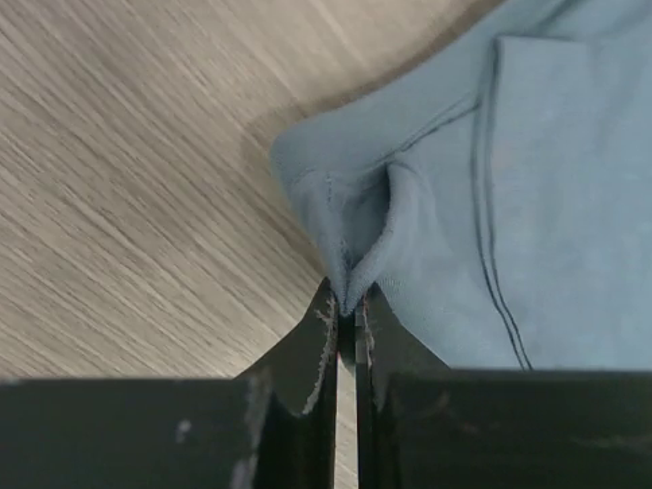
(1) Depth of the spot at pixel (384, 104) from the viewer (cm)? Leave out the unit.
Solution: 20.9
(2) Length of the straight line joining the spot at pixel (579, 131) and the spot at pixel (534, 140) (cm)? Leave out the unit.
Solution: 2.5
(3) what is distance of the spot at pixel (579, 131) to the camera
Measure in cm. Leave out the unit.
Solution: 23.6
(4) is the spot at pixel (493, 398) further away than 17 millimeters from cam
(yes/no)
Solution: Yes
